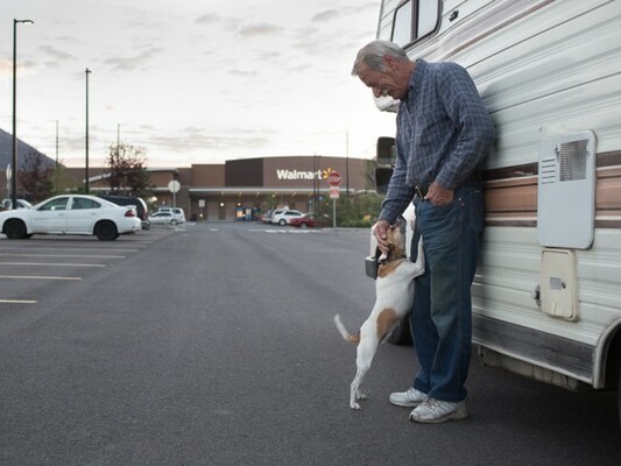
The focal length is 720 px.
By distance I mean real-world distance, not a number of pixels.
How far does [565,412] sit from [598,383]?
53.5 inches

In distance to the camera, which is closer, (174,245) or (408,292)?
(408,292)

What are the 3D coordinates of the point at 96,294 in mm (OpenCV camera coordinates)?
(-2929, 836, 9859)

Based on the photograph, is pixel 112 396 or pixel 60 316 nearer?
pixel 112 396

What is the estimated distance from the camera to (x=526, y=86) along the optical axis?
360 cm

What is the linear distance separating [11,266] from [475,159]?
12.1 meters

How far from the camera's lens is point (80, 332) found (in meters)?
6.85

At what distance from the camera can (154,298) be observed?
9.42 meters

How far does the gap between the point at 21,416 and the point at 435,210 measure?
2.65 metres

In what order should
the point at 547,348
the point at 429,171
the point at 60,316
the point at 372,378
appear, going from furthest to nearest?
the point at 60,316 > the point at 372,378 > the point at 429,171 > the point at 547,348

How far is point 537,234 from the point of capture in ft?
11.3

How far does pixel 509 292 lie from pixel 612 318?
2.85 feet

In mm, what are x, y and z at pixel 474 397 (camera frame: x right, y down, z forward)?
(1063, 1067, 4629)

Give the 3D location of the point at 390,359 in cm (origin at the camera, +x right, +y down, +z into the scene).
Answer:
(65, 102, 579)

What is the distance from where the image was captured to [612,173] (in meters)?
2.91

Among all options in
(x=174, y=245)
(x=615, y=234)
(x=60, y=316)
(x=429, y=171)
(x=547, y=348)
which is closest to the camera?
(x=615, y=234)

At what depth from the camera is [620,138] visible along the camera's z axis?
2.87 m

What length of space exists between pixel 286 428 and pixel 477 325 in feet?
4.06

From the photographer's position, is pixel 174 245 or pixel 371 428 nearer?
pixel 371 428

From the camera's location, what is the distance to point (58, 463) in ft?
11.3

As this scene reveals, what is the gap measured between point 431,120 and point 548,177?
0.86 metres

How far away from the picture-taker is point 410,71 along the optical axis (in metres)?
4.06

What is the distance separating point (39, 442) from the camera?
373 centimetres
